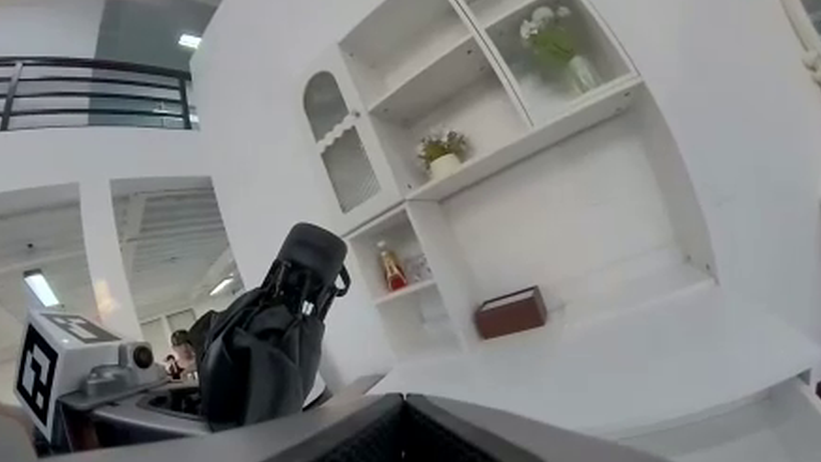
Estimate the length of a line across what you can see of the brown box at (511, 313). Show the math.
Actual span: about 22.4 cm
Endpoints: (475, 325), (543, 304)
Apparent span = sqrt((543 - 475)^2 + (325 - 304)^2) = 71 px
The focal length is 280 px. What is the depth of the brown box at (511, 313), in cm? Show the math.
Depth = focal length * actual span / apparent span = 280 * 22.4 / 71 = 88.3 cm
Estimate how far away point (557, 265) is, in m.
0.87
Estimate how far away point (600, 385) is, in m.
0.44
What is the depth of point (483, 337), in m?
0.89
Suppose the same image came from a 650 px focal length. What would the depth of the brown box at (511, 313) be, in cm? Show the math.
Depth = focal length * actual span / apparent span = 650 * 22.4 / 71 = 205.1 cm
